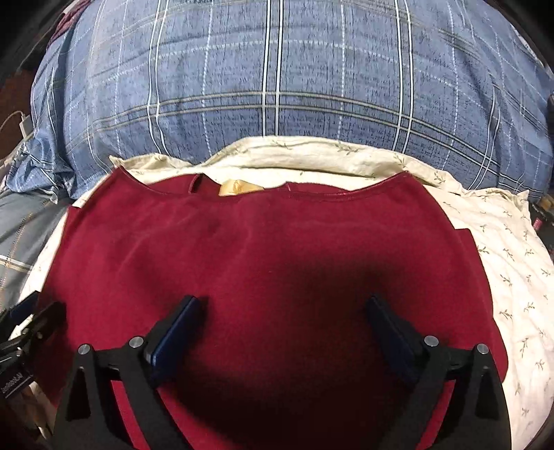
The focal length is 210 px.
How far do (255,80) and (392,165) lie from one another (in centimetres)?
17.9

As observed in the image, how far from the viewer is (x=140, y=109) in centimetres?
19.6

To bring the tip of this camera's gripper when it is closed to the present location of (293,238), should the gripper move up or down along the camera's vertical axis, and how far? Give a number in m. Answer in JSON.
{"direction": "up", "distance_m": 0.034}

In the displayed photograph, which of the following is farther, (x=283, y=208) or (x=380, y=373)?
(x=283, y=208)

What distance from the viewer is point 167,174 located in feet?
0.72

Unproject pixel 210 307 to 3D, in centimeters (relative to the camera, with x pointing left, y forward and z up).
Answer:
(3.9, 10.8, -4.0)

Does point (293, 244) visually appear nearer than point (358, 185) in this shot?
Yes

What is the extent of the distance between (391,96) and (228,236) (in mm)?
227

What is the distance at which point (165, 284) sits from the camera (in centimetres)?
11.4

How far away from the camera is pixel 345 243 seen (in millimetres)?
134

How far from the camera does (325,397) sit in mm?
77

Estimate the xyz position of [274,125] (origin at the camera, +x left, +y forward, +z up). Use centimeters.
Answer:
(0.7, 21.2, 12.1)

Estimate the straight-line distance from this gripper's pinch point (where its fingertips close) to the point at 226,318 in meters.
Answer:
0.04

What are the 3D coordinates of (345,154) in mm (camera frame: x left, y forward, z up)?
(-71, 212, 88)

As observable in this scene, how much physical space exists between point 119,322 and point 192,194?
13.0cm

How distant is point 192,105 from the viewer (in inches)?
7.85

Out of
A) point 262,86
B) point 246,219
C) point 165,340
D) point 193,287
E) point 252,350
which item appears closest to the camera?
point 165,340

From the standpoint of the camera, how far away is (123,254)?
12.4cm

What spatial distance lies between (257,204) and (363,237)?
8.3cm

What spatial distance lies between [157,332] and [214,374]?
0.04 metres

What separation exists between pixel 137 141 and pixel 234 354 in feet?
0.93

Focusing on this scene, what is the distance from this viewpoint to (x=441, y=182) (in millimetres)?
213

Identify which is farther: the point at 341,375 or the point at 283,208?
the point at 283,208

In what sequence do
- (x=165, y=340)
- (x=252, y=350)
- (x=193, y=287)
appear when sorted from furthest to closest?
(x=193, y=287) → (x=252, y=350) → (x=165, y=340)

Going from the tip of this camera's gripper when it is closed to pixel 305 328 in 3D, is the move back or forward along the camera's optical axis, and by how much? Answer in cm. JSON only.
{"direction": "back", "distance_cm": 2.9}

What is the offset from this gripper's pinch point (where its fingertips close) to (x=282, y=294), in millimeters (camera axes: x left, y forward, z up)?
(0, -17, 4)

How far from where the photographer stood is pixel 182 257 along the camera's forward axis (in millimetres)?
129
